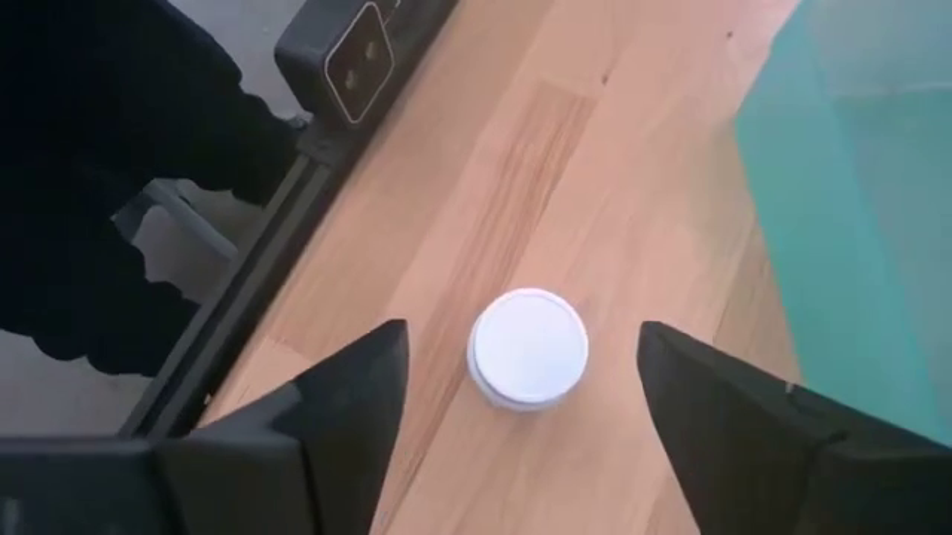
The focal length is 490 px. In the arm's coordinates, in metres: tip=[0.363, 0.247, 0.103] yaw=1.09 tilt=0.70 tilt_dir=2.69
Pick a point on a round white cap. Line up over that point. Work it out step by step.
Round white cap: at (527, 339)
Where the gripper would land: (511, 374)
Gap right in the picture ≈ 0.004 m
Gap up in the picture ≈ 0.011 m
Picture right, in the arm's axes = (cos(yaw), sin(yaw)) = (cos(1.09), sin(1.09)) = (0.462, 0.887)
Picture up, in the arm's axes = (-sin(yaw), cos(yaw)) = (-0.887, 0.462)
Move = gap right * picture right + gap up * picture up = 0.004 * (0.462, 0.887) + 0.011 * (-0.887, 0.462) = (-0.008, 0.009) m
Target = tip + move = (0.363, 0.247) + (-0.008, 0.009) = (0.355, 0.256) m
Distance to move = sqrt((-0.008)^2 + 0.009^2) = 0.012 m
Lined up before the move (within 0.02 m)? 0.012 < 0.02, so yes
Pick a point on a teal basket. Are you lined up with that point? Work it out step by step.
Teal basket: at (827, 229)
Where the gripper would land: (511, 374)
Gap right in the picture ≈ 0.122 m
Gap up in the picture ≈ 0.057 m
Picture right, in the arm's axes = (cos(yaw), sin(yaw)) = (cos(1.09), sin(1.09)) = (0.462, 0.887)
Picture up, in the arm's axes = (-sin(yaw), cos(yaw)) = (-0.887, 0.462)
Move = gap right * picture right + gap up * picture up = 0.122 * (0.462, 0.887) + 0.057 * (-0.887, 0.462) = (0.006, 0.135) m
Target = tip + move = (0.363, 0.247) + (0.006, 0.135) = (0.369, 0.382) m
Distance to move = sqrt(0.006^2 + 0.135^2) = 0.135 m
Lined up (within 0.02 m)? 0.135 >= 0.02, so no
